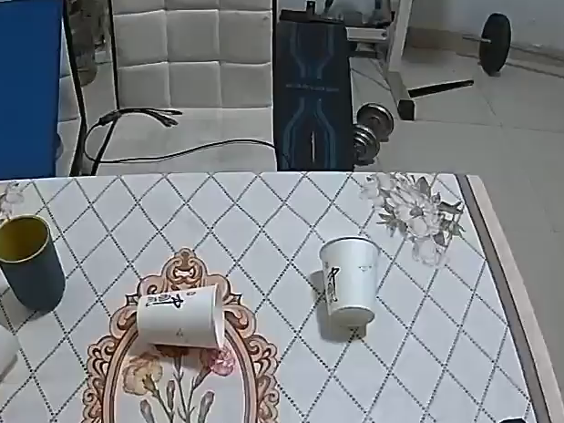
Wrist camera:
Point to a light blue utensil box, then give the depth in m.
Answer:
Not in the image
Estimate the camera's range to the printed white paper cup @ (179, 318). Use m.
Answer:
Approx. 0.584 metres
